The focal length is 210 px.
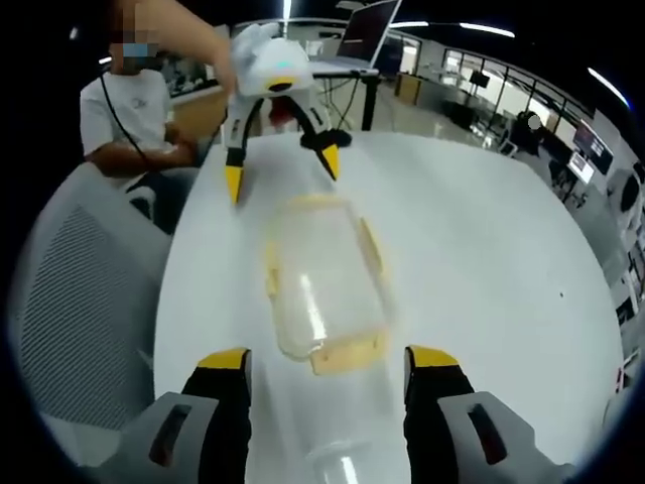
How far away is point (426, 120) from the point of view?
108.46 inches

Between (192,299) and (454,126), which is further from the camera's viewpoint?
(454,126)

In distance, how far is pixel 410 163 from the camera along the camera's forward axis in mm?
364

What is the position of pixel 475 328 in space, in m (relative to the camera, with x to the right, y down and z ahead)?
(0.159, 0.085, 0.175)

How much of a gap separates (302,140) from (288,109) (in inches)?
6.11

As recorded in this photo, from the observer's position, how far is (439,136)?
2.408 meters

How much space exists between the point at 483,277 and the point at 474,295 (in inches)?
1.42

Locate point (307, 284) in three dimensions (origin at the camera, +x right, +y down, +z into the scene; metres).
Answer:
(-0.018, 0.035, 0.201)

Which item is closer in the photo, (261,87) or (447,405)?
(447,405)

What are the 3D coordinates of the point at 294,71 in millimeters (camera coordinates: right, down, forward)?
(-28, -159, 140)

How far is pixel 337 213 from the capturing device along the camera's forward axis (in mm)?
263

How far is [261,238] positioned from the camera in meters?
0.232

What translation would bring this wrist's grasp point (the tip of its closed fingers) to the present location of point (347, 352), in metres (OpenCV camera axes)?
(0.006, 0.031, 0.035)

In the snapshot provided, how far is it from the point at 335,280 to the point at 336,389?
0.102 metres

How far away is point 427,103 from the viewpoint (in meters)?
3.062

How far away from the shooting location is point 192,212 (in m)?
0.254

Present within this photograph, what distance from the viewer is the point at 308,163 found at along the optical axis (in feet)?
1.093

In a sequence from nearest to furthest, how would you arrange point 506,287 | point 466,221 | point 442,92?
1. point 506,287
2. point 466,221
3. point 442,92

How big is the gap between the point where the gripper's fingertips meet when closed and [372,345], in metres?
0.056

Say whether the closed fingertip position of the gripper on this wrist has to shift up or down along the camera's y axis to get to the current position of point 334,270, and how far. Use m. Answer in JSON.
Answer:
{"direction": "up", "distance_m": 0.033}

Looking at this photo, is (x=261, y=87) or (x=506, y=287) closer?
(x=261, y=87)

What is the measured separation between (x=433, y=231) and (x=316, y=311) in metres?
0.183

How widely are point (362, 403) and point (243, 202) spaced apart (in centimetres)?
26.9

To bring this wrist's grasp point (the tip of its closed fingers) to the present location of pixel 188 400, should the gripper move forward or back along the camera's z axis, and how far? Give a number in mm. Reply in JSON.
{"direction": "back", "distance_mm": 78}

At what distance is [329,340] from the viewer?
0.169 m

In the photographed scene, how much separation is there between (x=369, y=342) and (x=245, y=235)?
0.174 m

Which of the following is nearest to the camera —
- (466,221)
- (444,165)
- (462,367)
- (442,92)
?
(462,367)
